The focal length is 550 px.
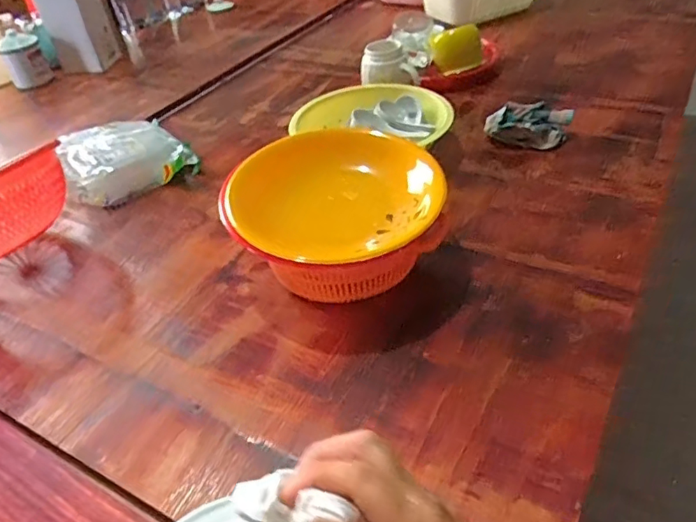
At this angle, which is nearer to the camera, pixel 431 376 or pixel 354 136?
pixel 431 376

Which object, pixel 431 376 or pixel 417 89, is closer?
pixel 431 376

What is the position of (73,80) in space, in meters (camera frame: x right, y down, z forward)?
(-0.630, -0.415, 1.269)

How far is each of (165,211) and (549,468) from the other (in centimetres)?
63.6

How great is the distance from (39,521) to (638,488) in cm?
84.2

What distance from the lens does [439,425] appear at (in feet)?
1.680

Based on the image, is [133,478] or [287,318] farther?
[287,318]

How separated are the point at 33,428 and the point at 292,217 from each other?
0.338 metres

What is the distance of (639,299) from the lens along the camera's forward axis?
61.0 cm

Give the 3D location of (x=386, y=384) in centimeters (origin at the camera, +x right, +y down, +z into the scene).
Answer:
(3.9, 12.3, 55.1)

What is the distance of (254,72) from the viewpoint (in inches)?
48.57

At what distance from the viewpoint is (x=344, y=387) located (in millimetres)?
552

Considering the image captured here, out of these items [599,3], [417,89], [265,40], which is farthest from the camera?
[265,40]

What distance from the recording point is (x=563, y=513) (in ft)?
1.434

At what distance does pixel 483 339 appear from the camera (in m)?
0.572

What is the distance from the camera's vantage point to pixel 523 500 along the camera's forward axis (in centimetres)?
44.6

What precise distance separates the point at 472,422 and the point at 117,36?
4.377 feet

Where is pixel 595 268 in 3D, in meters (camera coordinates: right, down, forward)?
(0.287, 0.009, 0.641)

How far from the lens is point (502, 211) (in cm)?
74.1

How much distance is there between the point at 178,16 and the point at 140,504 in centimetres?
145.6

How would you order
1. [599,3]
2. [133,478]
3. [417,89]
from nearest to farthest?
[133,478], [417,89], [599,3]

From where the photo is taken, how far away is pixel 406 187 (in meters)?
0.633

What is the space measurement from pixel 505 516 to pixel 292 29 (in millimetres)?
1398
